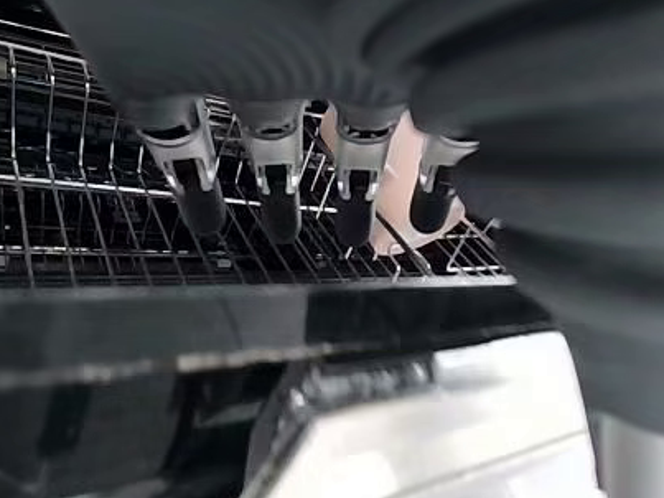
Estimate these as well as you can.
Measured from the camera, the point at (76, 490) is 0.115 m away.
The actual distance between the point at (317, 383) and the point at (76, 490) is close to 0.060 m.
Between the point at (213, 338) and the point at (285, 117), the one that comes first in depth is the point at (213, 338).
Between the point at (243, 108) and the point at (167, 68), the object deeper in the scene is the point at (243, 108).
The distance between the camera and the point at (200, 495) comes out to 0.132 m.
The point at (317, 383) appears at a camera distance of 0.115 m.
